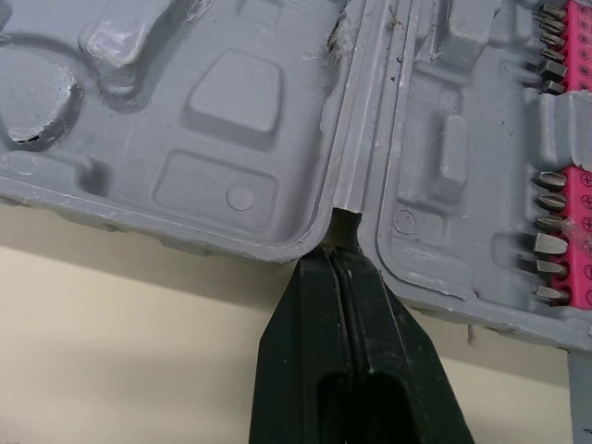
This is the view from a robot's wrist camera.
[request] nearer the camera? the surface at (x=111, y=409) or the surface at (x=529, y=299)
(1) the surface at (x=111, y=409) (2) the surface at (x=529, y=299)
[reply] (1)
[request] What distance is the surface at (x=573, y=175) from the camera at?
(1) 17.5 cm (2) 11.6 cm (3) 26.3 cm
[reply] (2)
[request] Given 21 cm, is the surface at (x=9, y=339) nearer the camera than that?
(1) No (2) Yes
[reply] (2)
